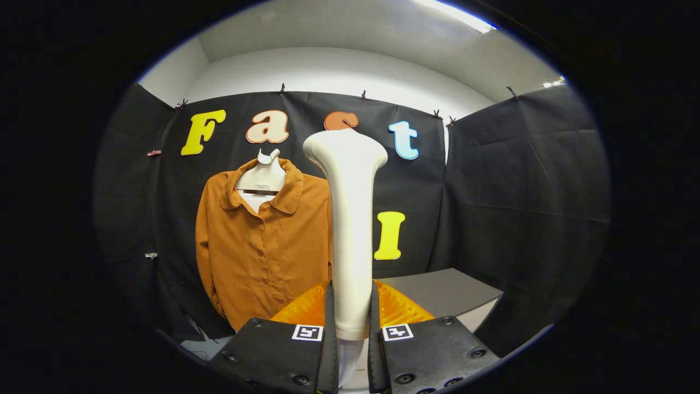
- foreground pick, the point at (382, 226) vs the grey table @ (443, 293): The grey table @ (443, 293).
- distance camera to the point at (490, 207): 71.2 cm.
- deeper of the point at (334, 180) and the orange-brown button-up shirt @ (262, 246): The orange-brown button-up shirt @ (262, 246).
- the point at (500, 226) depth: 63.5 cm.
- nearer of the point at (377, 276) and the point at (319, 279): The point at (319, 279).
